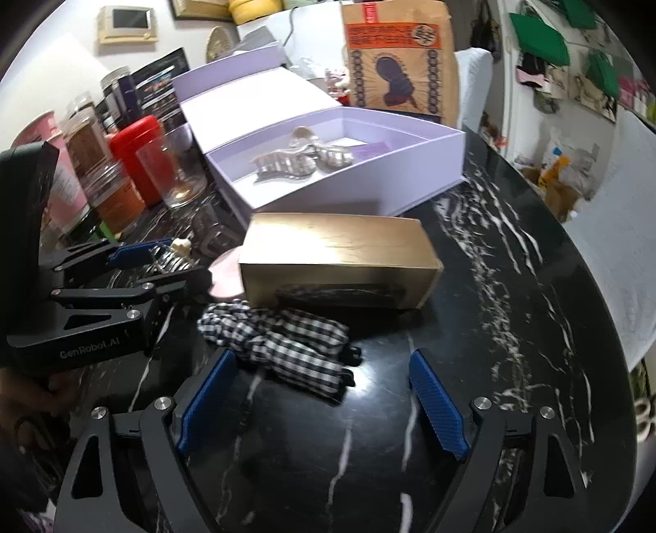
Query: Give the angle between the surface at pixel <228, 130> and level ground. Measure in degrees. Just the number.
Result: 26
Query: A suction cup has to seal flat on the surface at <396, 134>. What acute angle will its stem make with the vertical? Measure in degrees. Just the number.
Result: 82
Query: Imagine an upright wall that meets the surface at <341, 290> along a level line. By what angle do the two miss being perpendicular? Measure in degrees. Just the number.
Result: 88
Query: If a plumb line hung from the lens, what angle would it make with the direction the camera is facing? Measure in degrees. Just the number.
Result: 45
